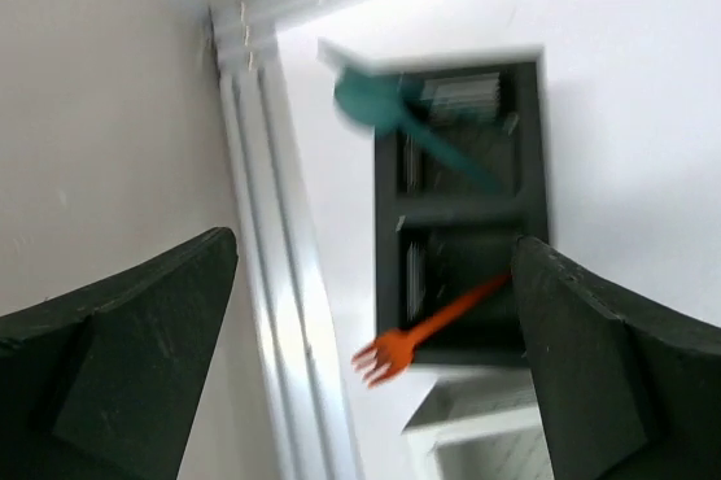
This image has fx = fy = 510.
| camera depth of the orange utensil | 12 inches. |
